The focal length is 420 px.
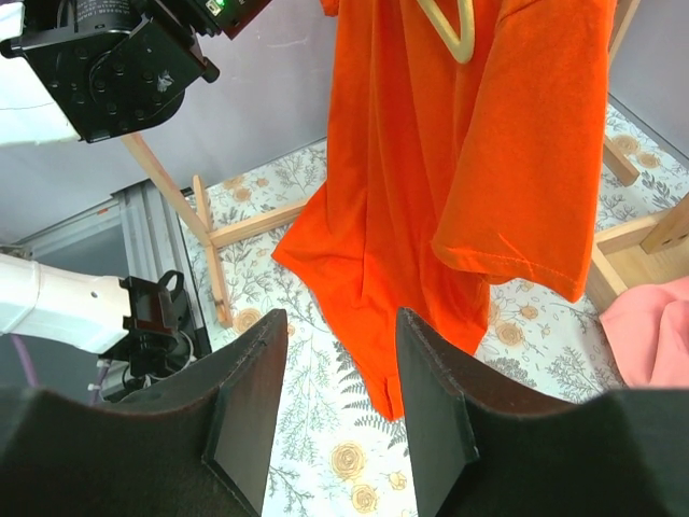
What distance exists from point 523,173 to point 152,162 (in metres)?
0.397

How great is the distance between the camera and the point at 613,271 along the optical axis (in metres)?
0.476

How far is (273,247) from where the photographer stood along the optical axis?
2.029 feet

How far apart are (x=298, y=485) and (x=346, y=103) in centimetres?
43.4

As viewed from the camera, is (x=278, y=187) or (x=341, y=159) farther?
(x=278, y=187)

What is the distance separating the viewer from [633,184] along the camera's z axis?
0.590 meters

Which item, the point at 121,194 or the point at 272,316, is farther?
the point at 121,194

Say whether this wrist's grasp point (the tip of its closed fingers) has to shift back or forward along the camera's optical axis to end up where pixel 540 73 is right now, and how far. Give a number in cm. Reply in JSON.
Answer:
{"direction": "forward", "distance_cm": 4.8}

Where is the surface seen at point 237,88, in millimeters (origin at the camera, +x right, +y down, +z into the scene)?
(-163, -264, 638)

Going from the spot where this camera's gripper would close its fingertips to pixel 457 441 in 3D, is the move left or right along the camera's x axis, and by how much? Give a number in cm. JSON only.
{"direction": "right", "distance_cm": 2.0}

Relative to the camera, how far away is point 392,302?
53.0 centimetres

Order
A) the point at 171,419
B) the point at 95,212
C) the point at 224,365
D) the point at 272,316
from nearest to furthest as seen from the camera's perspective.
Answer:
1. the point at 171,419
2. the point at 224,365
3. the point at 272,316
4. the point at 95,212

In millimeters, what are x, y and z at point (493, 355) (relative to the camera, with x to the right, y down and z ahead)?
(176, 110, 500)

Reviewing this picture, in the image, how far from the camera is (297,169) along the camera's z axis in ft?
2.264

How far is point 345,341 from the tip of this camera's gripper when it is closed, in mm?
381

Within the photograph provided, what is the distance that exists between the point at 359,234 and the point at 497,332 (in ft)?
0.703

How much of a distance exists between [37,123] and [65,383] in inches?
18.17

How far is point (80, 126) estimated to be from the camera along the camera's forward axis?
22.7 centimetres

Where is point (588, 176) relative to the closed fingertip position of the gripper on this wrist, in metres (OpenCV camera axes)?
(0.124, -0.063, 0.063)

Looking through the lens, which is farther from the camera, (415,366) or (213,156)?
(213,156)

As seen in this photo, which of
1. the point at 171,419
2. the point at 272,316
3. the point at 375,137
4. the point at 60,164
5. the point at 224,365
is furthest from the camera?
the point at 60,164

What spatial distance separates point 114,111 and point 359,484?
415mm

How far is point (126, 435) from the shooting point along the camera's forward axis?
4.6cm

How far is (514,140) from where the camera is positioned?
8.83 inches

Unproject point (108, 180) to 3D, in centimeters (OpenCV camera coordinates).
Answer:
(-38.3, -13.4, 67.9)

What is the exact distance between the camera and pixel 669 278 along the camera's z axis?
1.679 feet

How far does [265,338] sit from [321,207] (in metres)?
0.499
